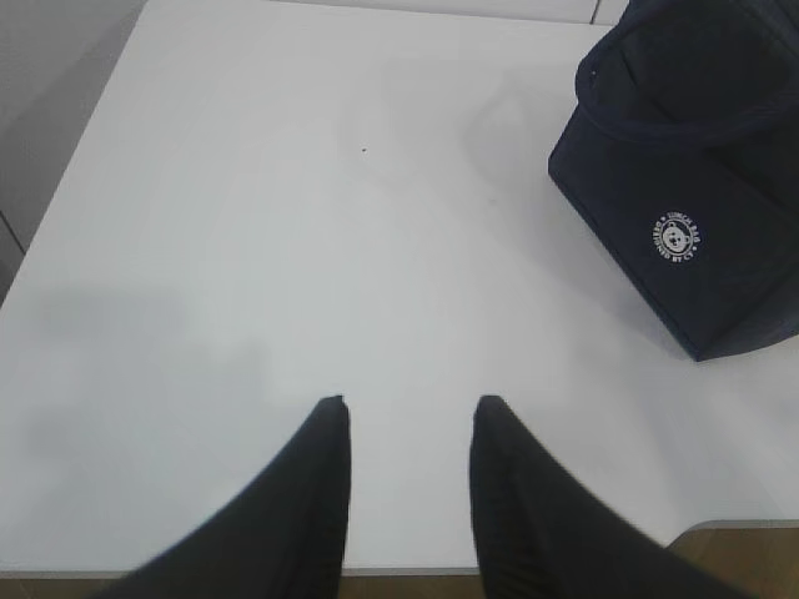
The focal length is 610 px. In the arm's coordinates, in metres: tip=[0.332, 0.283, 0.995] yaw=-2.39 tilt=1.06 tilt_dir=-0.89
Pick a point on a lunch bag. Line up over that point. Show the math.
Lunch bag: pixel (693, 174)
Where the gripper would land: below the picture
Gap right in the picture ≈ 0.198 m
Gap up in the picture ≈ 0.247 m
Picture right, in the arm's axes = (cos(yaw), sin(yaw)) = (cos(-2.39), sin(-2.39)) = (-0.731, -0.683)
Picture up, in the arm's axes = (-sin(yaw), cos(yaw)) = (0.683, -0.731)
Move = gap right · picture right + gap up · picture up = 0.198 · (-0.731, -0.683) + 0.247 · (0.683, -0.731) = (0.024, -0.316) m
Goal = tip + move = (0.332, 0.283) + (0.024, -0.316) = (0.356, -0.033) m
Distance to move = √(0.024² + (-0.316)²) = 0.317 m
Lined up before moving (within 0.02 m)? 0.317 ≥ 0.02, so no
